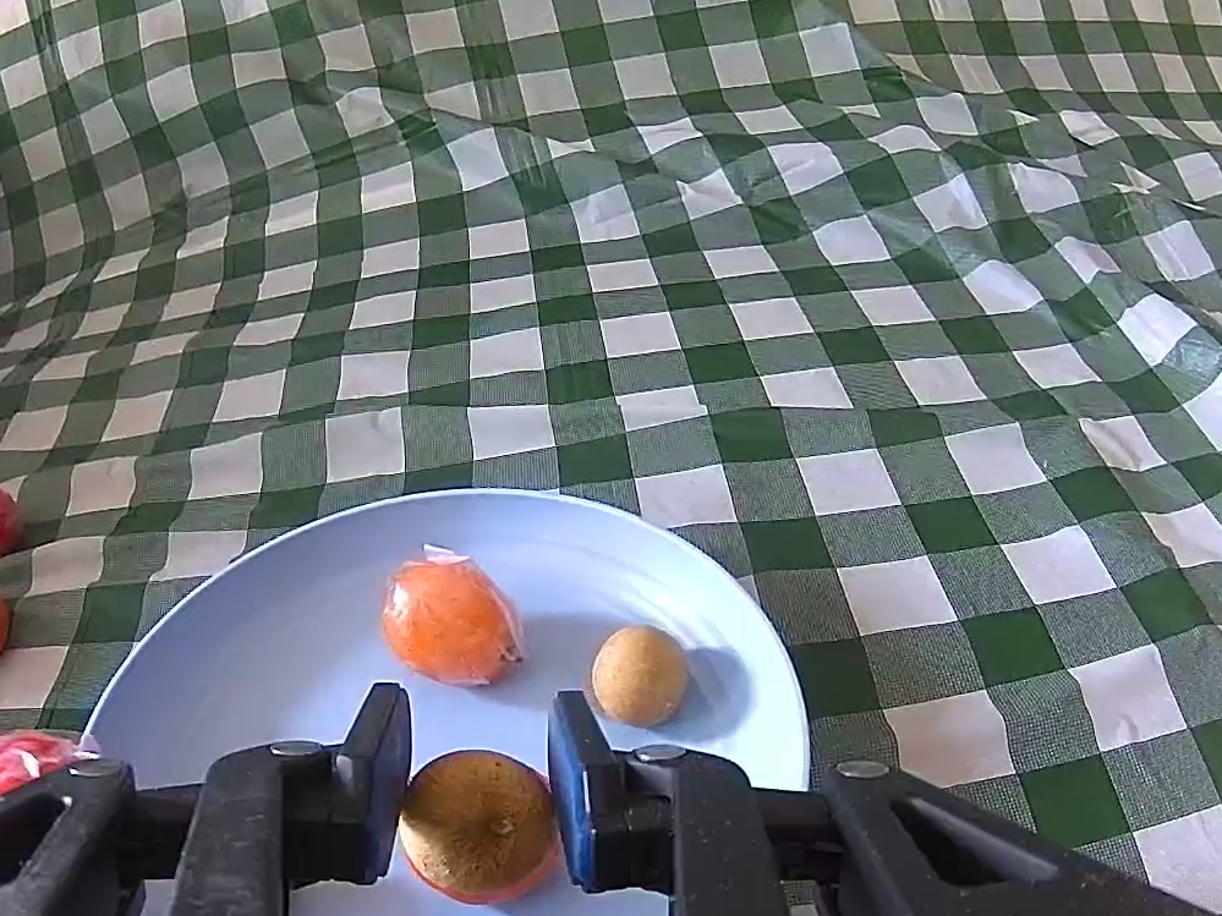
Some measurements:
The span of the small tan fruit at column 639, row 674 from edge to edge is 2.8 cm.
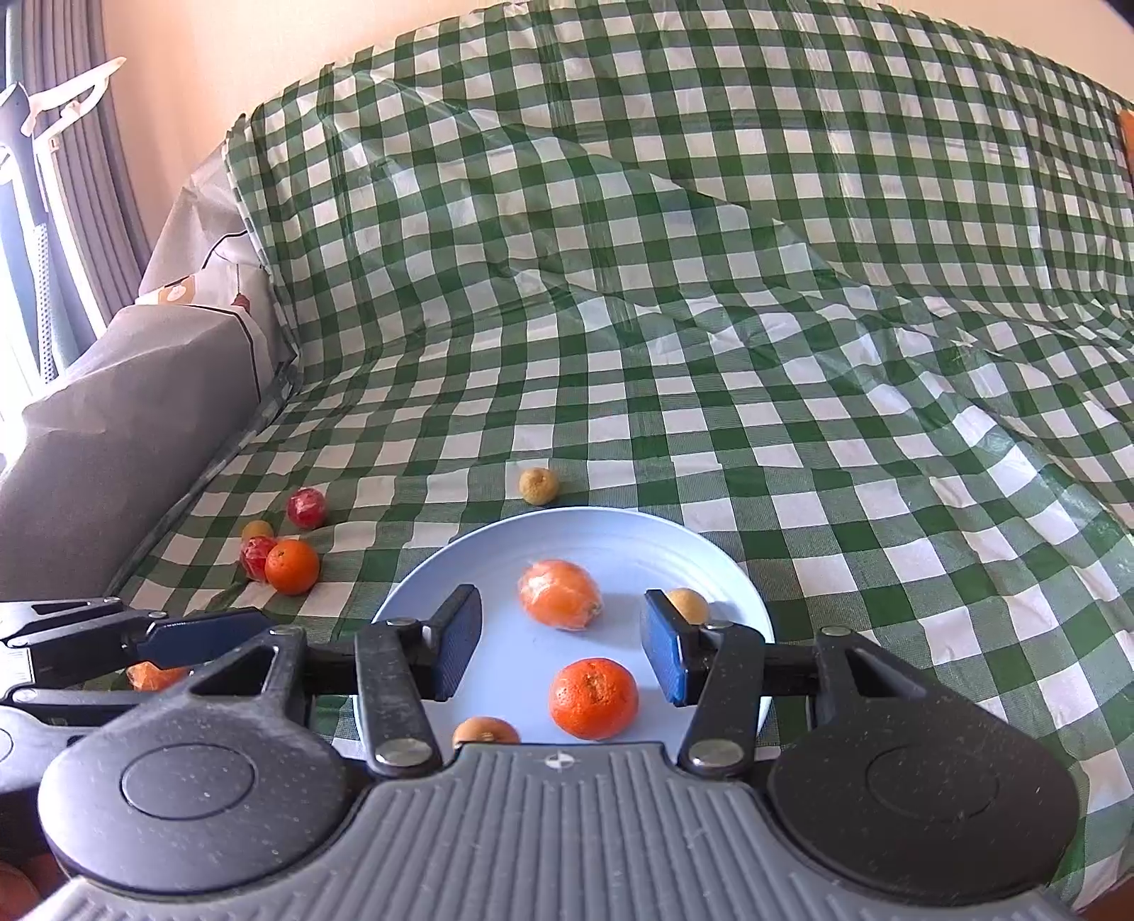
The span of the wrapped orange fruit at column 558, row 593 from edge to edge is 4.4 cm.
